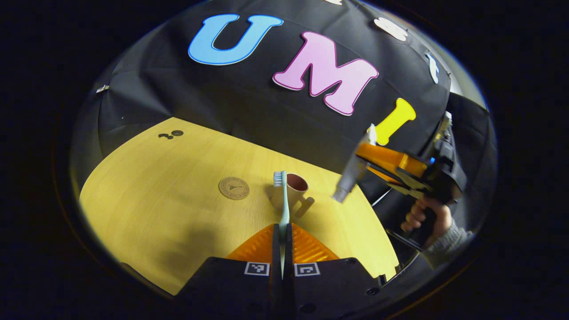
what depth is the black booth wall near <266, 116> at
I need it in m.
approximately 0.541 meters
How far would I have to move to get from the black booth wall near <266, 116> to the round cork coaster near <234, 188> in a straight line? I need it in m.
approximately 0.343 meters
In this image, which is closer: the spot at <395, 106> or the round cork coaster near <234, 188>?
the round cork coaster near <234, 188>
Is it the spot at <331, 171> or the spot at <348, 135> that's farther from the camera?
the spot at <331, 171>
